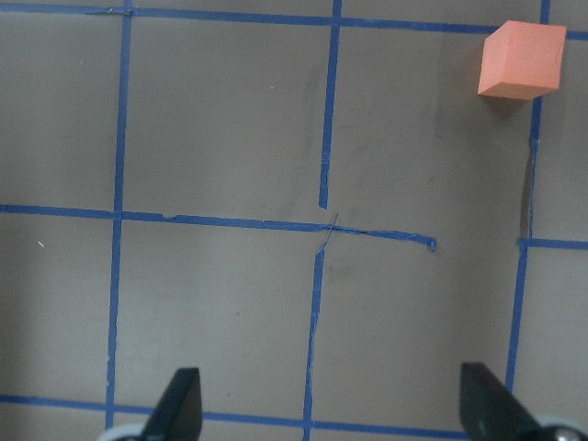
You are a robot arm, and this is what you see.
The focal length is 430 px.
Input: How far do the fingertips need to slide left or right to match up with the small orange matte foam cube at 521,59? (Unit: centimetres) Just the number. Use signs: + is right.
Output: 21.3
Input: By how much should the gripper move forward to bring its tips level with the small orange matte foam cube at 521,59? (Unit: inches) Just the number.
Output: 11.5
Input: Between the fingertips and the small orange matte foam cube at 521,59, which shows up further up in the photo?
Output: the small orange matte foam cube at 521,59
